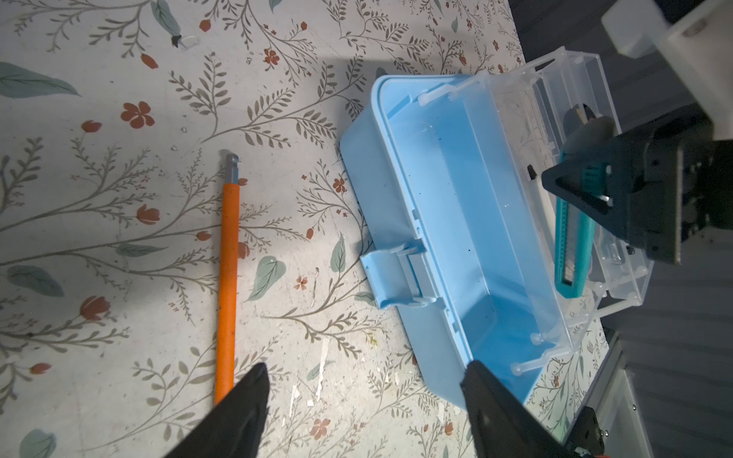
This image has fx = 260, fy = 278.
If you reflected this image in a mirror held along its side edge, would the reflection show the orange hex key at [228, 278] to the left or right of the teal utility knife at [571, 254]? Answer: right
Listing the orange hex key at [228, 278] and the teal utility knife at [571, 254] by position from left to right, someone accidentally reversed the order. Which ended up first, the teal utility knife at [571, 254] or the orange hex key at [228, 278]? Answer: the teal utility knife
